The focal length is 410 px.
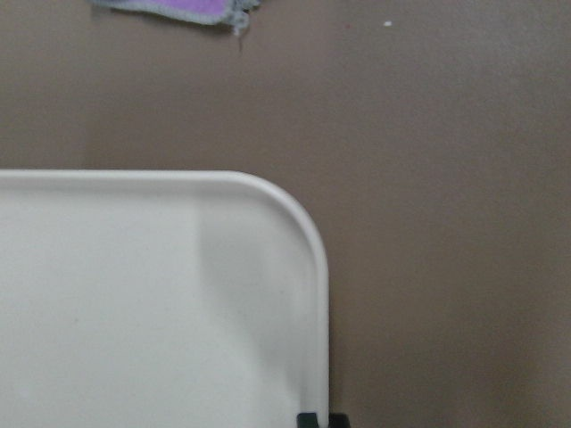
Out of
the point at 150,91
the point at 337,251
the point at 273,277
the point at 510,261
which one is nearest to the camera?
the point at 273,277

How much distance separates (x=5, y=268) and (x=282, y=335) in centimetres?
14.0

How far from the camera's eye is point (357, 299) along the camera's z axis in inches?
9.23

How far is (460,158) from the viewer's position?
0.211 meters

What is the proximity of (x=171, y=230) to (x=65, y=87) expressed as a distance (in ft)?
0.571

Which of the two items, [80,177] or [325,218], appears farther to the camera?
[325,218]

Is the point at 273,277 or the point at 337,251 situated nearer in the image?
the point at 273,277

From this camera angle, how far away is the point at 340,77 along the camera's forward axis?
0.227m

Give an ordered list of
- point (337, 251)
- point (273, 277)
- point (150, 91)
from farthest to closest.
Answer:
point (150, 91) → point (337, 251) → point (273, 277)

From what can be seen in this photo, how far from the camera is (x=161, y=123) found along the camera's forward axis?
0.875ft

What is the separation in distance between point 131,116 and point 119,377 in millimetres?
165

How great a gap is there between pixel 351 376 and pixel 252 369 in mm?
81

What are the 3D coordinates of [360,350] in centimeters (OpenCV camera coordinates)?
(4.2, 7.9, 23.6)

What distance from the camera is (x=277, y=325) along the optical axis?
7.10 inches

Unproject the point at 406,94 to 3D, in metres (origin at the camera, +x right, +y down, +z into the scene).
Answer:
(0.063, -0.062, 0.217)

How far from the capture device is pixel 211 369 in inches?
7.36

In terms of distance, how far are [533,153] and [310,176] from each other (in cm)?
11.2

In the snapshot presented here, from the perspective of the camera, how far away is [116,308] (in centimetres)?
19.3

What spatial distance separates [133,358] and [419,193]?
0.536ft

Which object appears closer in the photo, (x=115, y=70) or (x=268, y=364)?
(x=268, y=364)

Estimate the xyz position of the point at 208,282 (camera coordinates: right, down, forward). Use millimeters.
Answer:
(-35, 31, 187)

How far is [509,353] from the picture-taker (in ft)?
0.690

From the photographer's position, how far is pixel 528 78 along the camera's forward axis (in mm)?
198
